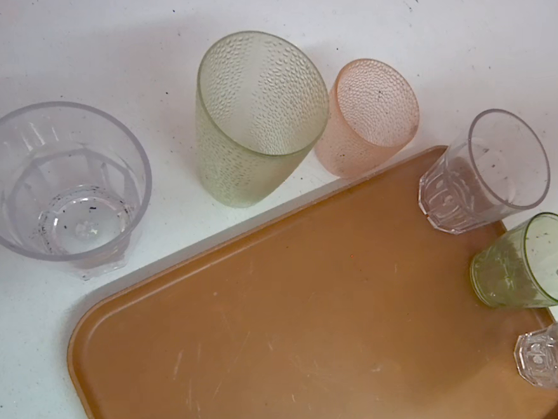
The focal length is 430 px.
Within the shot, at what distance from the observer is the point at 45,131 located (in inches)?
10.28

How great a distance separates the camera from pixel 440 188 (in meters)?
0.361

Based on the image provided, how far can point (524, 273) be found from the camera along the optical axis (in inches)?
12.40

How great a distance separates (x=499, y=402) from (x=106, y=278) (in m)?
0.340

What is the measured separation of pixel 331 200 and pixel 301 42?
15.4 cm

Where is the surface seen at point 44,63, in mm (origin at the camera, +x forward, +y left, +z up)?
(354, 171, 100)

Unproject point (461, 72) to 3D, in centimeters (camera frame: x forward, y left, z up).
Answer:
(47.2, -21.1, 14.5)

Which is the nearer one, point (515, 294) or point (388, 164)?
point (515, 294)

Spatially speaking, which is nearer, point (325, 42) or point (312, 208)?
point (312, 208)

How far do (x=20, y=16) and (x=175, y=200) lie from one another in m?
0.173

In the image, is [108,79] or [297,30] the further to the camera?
[297,30]

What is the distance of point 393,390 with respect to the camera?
0.332 meters

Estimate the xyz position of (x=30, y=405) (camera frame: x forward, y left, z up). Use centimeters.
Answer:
(28.0, 15.0, -11.4)

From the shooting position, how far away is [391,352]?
13.45 inches

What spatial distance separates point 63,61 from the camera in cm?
35.8

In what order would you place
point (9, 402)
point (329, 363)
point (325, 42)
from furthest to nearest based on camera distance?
point (325, 42) → point (329, 363) → point (9, 402)

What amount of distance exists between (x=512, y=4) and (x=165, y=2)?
43.1 cm

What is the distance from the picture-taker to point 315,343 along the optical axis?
329 millimetres

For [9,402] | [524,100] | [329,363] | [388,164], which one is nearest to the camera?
[9,402]

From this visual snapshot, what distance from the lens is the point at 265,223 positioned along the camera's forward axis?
1.155ft

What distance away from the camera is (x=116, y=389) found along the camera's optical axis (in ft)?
0.950

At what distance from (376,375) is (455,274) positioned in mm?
122
